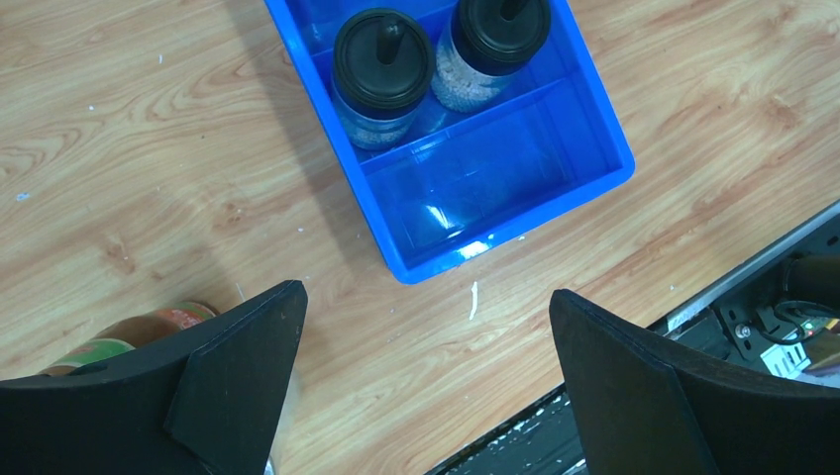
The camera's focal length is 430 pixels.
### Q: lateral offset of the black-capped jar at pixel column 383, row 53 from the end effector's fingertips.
left 27 millimeters

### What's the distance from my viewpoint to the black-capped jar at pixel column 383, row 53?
238 millimeters

